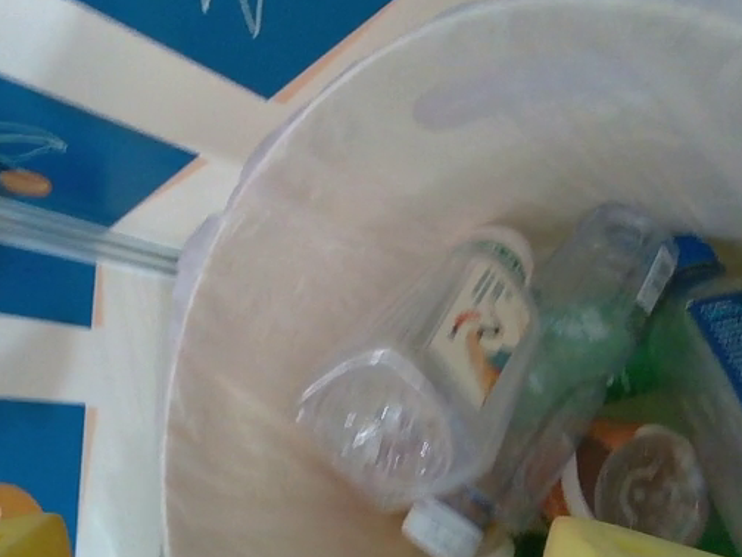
(1) Of right or left, which half of the picture lacks the part of the bin located at x=529, y=109? Return JSON.
Solution: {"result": "left"}
(2) Trimming one side off the image so that the bin located at x=529, y=109 stays in, which side goes, the left or right? Return JSON.
Solution: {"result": "left"}
